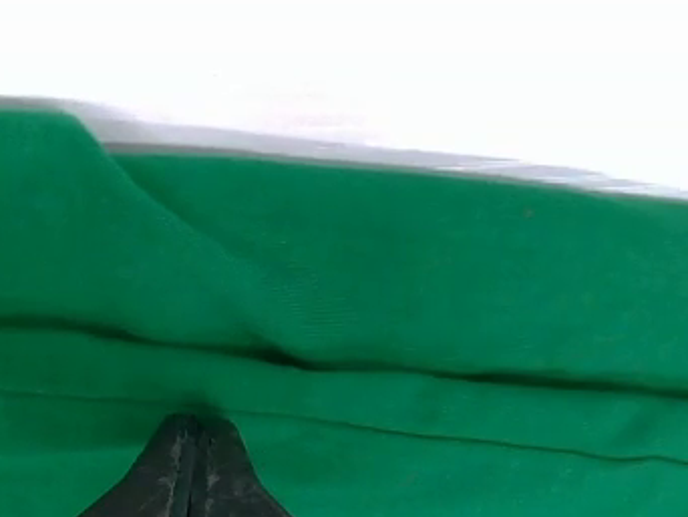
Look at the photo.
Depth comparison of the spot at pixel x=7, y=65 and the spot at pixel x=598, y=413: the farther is the spot at pixel x=598, y=413.
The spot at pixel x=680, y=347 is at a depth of 0.171 meters.
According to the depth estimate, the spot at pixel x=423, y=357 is 0.160 meters from the camera.
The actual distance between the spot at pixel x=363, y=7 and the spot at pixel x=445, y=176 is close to 0.034 meters.
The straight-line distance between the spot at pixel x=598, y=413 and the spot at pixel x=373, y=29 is 0.091 meters.
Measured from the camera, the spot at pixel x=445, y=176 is 0.152 meters away.
